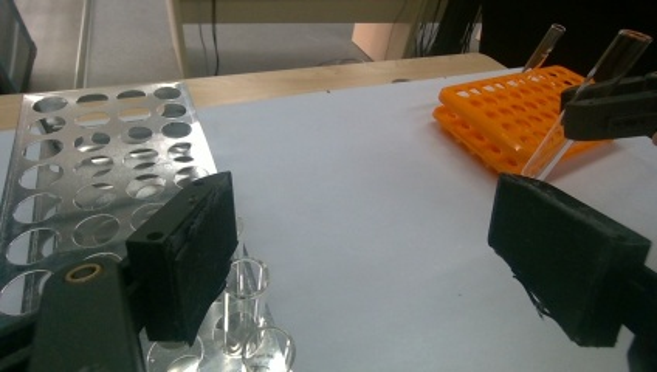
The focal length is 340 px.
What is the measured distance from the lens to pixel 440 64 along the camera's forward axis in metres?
0.59

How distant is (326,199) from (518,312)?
170 millimetres

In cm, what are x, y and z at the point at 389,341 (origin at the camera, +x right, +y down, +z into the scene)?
(3.9, 10.0, 21.5)

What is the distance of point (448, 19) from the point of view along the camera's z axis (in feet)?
4.55

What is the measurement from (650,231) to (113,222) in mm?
447

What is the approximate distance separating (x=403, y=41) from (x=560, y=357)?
1758 mm

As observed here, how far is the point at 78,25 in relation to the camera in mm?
1953

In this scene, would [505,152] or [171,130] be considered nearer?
[171,130]

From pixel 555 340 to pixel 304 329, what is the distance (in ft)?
0.57

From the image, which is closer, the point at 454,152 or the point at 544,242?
the point at 544,242

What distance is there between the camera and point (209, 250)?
3.17 inches

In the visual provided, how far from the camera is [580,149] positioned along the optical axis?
37.0 cm

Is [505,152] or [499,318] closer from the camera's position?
[499,318]

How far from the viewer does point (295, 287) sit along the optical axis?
232mm

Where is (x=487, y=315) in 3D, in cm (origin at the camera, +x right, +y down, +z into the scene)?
(11.3, 9.2, 23.7)

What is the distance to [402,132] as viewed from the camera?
1.260 feet

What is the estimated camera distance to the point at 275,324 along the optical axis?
210 mm

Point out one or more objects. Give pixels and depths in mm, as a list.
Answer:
- orange rack [512, 117]: 350 mm
